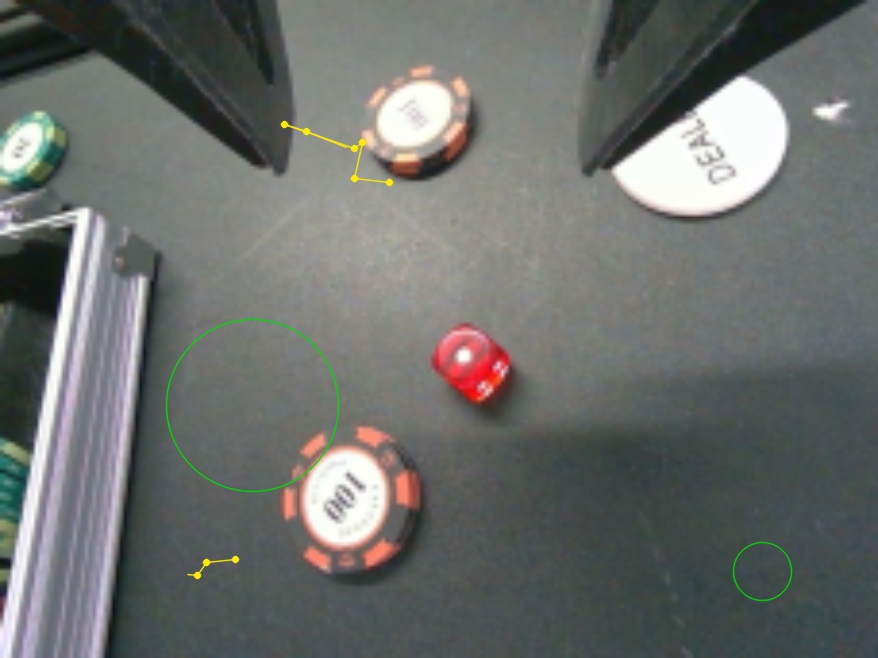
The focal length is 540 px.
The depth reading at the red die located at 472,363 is 14.2 centimeters.
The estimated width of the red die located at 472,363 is 2.1 centimeters.
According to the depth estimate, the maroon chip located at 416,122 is 18.3 centimeters from the camera.
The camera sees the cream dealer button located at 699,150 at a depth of 15.3 centimeters.
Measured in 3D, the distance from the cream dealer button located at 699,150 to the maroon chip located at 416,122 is 9.0 centimeters.
